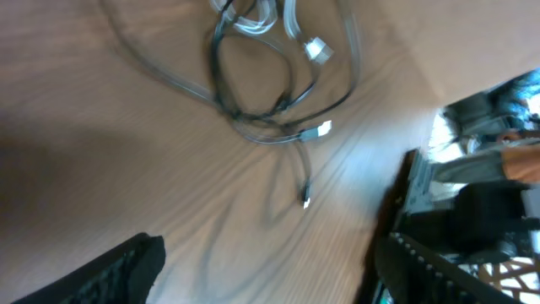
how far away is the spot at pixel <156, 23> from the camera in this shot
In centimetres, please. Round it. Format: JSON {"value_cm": 29}
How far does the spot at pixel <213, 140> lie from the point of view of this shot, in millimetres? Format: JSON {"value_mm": 285}
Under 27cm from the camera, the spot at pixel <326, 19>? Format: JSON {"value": false}
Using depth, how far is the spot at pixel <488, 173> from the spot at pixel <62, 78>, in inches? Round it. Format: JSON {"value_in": 83}
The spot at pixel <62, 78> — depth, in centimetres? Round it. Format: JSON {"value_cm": 22}
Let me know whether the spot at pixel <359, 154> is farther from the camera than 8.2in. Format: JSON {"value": true}
